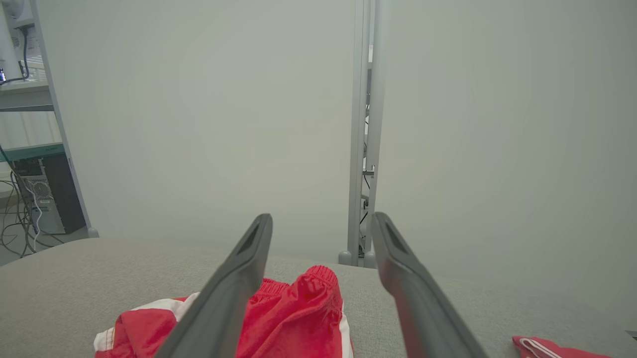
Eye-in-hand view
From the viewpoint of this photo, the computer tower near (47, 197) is 1066 millimeters away.
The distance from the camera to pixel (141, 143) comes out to 762 millimeters.
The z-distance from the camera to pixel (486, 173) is 598 millimeters.
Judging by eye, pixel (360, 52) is 603 millimeters from the camera.
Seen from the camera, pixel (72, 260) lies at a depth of 440 millimeters.
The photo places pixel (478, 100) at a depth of 567 millimeters.
